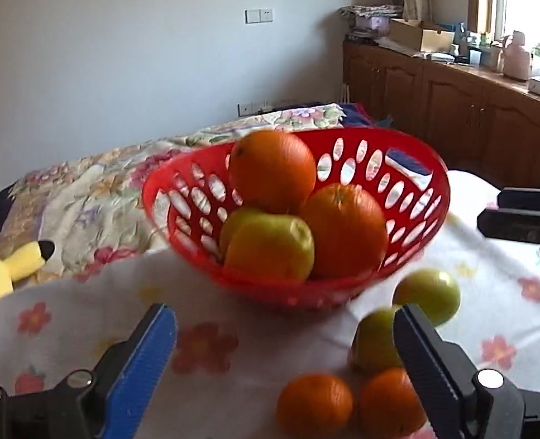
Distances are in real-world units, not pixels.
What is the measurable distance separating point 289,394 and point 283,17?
2.160 metres

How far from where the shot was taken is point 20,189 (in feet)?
3.341

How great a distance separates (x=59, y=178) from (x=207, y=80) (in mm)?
1181

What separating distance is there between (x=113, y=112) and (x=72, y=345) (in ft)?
6.256

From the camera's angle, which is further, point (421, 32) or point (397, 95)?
point (397, 95)

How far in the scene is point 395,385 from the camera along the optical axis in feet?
0.566

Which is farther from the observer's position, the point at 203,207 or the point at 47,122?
the point at 47,122

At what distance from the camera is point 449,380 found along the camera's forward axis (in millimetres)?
70

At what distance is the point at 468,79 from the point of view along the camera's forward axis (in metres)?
1.267

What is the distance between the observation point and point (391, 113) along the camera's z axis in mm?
1875

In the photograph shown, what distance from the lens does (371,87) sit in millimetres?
1971

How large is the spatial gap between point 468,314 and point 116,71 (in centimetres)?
202.4

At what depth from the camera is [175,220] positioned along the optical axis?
282mm

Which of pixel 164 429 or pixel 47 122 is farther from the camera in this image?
pixel 47 122

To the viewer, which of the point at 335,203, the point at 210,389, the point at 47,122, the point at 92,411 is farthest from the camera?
the point at 47,122

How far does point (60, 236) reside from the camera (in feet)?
2.665

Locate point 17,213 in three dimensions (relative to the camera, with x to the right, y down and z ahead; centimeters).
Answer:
(-81.4, -1.8, 88.3)

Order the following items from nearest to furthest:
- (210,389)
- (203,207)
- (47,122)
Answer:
(210,389) < (203,207) < (47,122)

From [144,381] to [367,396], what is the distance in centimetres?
14.2

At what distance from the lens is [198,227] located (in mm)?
308

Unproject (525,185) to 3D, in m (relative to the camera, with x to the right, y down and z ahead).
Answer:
(1.062, -0.144, 1.136)

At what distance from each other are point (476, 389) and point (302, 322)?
211mm

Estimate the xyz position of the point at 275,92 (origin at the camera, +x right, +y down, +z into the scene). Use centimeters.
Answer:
(2.7, -82.7, 213.5)
